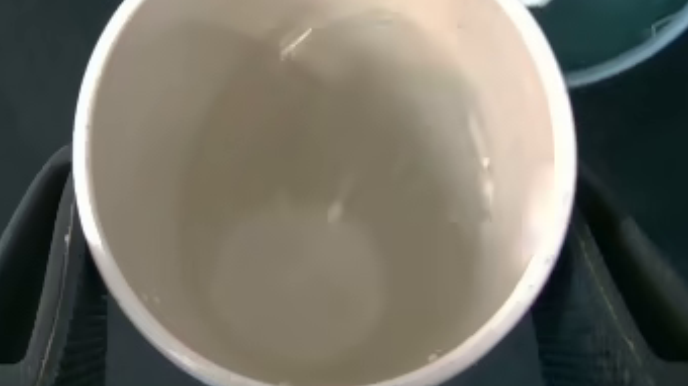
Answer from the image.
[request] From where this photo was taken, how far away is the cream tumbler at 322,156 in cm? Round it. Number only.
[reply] 14
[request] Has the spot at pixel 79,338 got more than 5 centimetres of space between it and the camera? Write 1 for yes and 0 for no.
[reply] 1
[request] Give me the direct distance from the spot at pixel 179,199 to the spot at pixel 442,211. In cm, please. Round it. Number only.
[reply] 5
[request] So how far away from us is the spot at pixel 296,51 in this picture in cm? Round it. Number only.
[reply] 13
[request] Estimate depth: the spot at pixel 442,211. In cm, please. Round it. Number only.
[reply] 13
